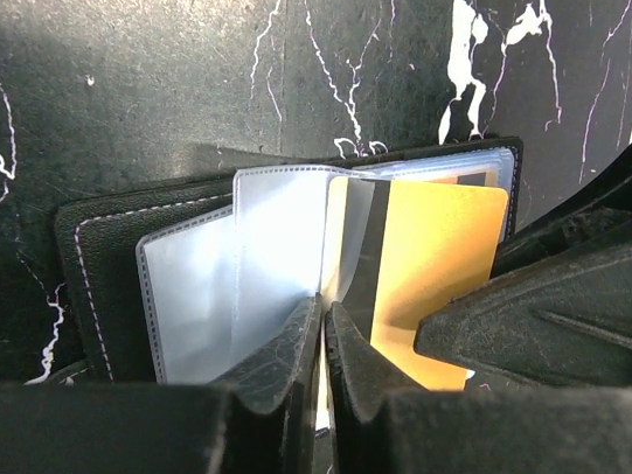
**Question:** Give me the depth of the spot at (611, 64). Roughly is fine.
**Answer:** Its depth is about 20 cm.

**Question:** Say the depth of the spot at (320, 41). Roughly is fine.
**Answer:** That's 13 cm.

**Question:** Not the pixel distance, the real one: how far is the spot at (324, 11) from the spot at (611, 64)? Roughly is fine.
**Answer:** Estimated: 15 cm.

